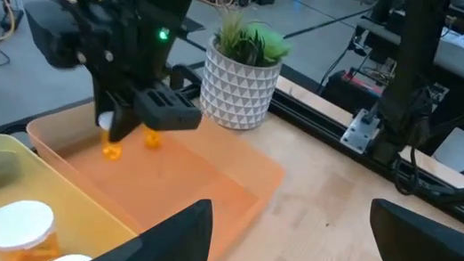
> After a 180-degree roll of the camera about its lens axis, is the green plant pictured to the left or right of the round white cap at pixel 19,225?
Left.
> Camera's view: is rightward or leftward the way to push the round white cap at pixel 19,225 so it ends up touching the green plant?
Rightward.
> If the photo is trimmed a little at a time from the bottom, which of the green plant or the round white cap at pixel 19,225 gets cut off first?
The round white cap.
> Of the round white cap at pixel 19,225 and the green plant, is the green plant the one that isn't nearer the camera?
Yes.
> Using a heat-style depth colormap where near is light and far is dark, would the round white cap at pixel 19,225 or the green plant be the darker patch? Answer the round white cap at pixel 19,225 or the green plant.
The green plant.
